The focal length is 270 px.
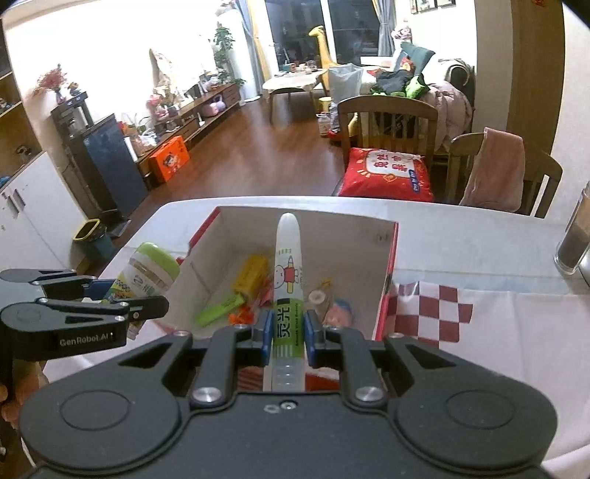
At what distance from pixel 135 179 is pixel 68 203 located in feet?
2.546

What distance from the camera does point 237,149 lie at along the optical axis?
9.079 ft

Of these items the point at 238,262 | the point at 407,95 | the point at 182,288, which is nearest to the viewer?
the point at 182,288

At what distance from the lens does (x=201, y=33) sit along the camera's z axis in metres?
2.987

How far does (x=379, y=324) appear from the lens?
24.5cm

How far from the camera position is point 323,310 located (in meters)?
0.376

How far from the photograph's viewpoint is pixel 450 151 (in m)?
0.722

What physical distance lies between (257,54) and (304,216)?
15.699 feet

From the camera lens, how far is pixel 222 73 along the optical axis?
3587mm

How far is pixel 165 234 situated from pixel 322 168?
181.6cm

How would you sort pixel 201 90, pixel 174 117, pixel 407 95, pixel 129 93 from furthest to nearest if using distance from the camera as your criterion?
1. pixel 201 90
2. pixel 174 117
3. pixel 129 93
4. pixel 407 95

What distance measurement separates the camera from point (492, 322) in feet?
1.008

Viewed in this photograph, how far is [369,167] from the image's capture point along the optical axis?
39.31 inches

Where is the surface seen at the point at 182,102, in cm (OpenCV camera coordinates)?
(-138.1, -192.9, 297.1)

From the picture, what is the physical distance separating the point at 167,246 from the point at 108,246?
167.9 cm

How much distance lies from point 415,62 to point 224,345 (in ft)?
10.359

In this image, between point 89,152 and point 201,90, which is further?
point 201,90

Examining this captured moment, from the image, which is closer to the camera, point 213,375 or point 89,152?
point 213,375

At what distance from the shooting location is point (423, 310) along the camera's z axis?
341 millimetres

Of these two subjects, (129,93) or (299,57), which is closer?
(129,93)

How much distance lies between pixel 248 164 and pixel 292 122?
3.632 feet

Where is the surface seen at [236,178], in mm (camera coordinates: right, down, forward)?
(-466, -644, 2317)

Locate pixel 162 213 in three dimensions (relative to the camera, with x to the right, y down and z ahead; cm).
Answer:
(-33.5, -10.2, 66.6)
